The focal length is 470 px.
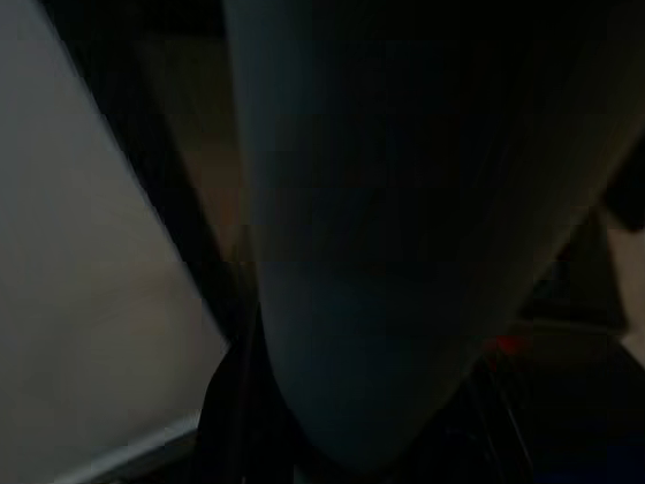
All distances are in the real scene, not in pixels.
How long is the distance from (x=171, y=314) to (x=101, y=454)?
0.29m

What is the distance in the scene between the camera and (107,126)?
28.7 cm

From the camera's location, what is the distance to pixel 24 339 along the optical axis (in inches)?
15.18

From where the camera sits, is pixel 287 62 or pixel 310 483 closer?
pixel 287 62

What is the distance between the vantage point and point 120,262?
0.37m

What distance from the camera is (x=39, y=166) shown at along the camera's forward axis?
11.26 inches

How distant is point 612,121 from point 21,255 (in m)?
0.37

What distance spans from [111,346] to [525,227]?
465 mm

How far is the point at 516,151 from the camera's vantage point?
0.148ft

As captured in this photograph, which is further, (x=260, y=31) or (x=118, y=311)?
(x=118, y=311)

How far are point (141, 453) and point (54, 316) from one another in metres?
0.34

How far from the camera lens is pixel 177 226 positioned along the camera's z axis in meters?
0.37

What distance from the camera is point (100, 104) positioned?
0.27m

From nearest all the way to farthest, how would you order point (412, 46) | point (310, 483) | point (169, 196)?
point (412, 46) → point (310, 483) → point (169, 196)

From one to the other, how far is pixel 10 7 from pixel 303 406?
255mm

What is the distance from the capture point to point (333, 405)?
6.2 cm

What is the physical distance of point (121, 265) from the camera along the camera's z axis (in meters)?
0.38

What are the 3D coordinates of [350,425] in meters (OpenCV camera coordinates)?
(0.004, 0.025, 0.064)

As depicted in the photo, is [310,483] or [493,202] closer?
[493,202]

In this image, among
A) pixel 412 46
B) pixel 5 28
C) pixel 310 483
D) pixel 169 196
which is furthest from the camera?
pixel 169 196

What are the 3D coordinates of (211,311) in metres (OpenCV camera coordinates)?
(-0.112, 0.070, 0.472)

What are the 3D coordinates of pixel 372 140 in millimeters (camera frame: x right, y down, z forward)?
(5, -10, 47)

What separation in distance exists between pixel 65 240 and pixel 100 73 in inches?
5.24
